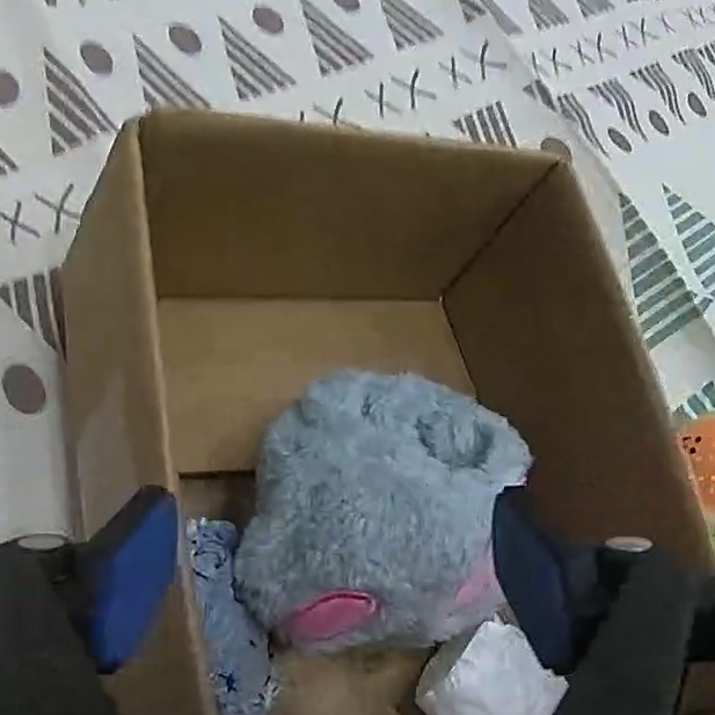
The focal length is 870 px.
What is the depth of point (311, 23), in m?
0.40
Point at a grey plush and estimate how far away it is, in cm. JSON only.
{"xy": [381, 501], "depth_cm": 21.8}
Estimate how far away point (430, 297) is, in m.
0.35
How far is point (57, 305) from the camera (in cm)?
29.1
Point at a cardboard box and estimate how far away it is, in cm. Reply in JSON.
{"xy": [335, 234], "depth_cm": 29.6}
